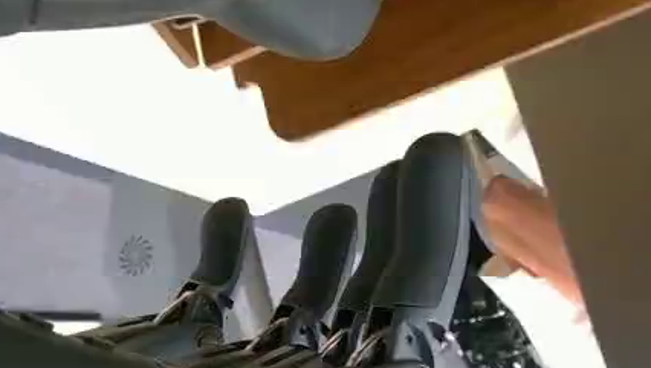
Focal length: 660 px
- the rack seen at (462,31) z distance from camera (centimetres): 19.4
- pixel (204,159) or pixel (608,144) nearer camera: pixel (608,144)
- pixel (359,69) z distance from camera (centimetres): 20.4
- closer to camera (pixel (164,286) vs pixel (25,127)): pixel (25,127)
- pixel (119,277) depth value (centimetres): 173.8
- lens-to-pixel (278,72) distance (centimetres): 21.3
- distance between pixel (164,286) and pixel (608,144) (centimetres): 150.3
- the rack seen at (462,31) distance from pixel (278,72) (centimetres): 5.8
